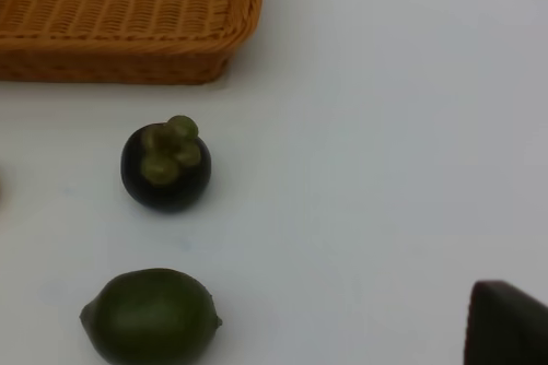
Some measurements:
As viewed from the wrist camera, by how much is the green fruit located at <151, 318> above or below the gripper's line (centimetres)? Format: JSON Count down as positive. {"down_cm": 15.1}
Could you tell me how far to the left or right the green fruit located at <151, 318> is from the fingers (centimetres)? Format: JSON Count right as positive. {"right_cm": -2.3}
what is distance of the green fruit located at <151, 318> to the camera
Report lengths in centimetres. Format: JSON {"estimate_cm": 36.1}
